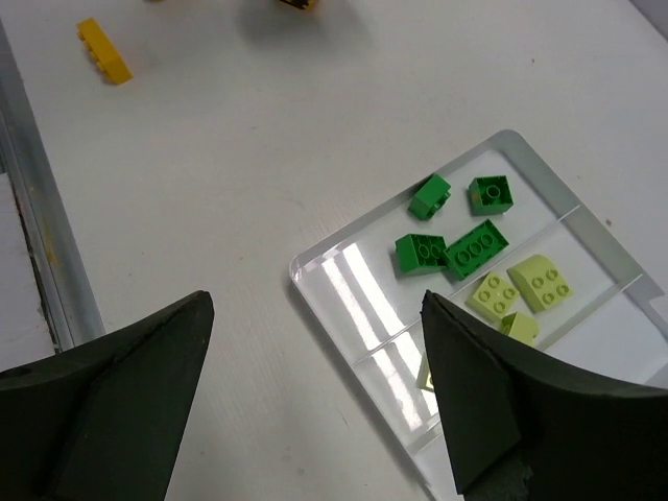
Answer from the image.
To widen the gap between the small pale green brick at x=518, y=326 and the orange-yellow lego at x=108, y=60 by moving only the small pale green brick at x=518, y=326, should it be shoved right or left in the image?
right
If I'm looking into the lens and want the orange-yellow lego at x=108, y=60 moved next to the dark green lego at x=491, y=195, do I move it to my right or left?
left
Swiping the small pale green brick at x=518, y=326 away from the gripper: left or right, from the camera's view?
right
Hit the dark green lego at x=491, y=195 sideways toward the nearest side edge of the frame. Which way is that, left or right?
right
